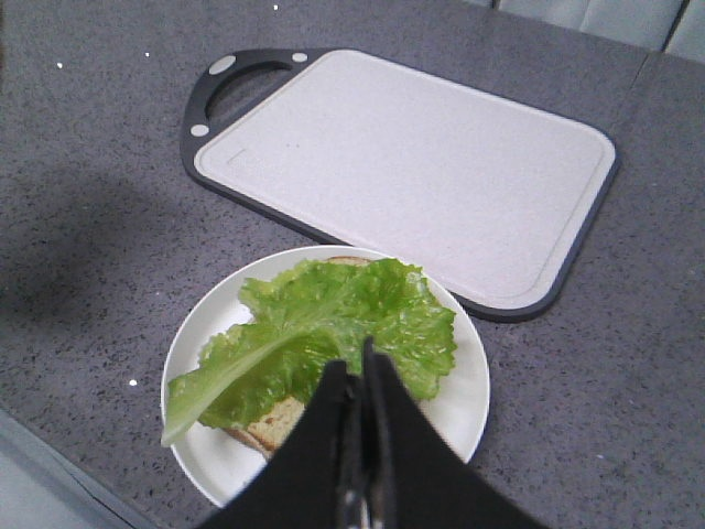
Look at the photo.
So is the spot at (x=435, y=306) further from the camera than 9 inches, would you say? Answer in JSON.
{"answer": true}

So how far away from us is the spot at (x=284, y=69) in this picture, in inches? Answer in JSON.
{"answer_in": 22.1}

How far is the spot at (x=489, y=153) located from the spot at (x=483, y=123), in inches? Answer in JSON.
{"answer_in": 1.7}

